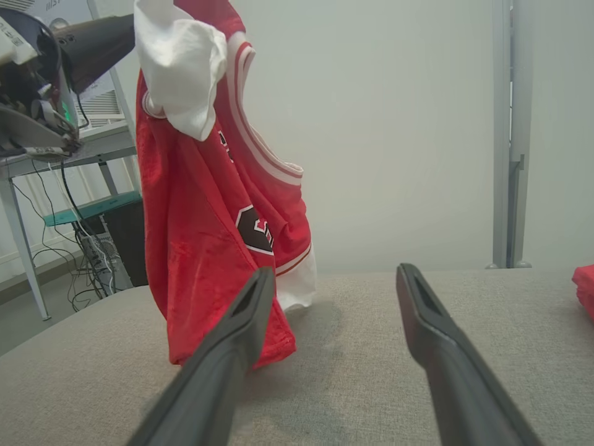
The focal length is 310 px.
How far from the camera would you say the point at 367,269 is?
83.4 centimetres

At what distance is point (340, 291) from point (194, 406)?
0.43 metres

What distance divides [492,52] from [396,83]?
19.6 centimetres

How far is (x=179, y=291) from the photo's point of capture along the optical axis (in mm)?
263

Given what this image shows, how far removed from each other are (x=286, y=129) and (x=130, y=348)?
23.15 inches

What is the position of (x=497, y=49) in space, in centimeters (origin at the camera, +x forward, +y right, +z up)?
(59.5, 40.3, 35.1)

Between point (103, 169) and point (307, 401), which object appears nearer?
point (307, 401)

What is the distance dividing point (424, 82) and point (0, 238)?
9.094ft

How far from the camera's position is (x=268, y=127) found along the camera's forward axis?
2.686ft

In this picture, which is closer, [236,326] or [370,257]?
[236,326]

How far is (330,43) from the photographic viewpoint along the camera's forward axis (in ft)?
2.31

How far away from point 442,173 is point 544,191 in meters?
0.23

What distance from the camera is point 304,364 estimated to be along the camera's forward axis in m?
0.32

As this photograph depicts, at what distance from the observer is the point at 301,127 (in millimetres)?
790

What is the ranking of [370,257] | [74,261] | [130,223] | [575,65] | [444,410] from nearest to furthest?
[444,410]
[575,65]
[370,257]
[130,223]
[74,261]

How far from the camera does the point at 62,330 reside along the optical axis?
58.2 centimetres

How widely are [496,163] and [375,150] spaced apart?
0.28 metres

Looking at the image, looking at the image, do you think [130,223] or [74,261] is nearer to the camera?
[130,223]

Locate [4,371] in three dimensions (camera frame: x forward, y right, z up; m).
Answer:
(0.475, -0.441, -0.224)

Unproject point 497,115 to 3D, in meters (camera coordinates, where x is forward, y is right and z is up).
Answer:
(0.626, 0.430, 0.232)

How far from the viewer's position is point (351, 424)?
0.797ft

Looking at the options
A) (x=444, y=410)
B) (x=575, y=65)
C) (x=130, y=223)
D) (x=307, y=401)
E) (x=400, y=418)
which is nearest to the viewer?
(x=444, y=410)

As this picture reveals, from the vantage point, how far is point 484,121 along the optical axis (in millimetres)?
637
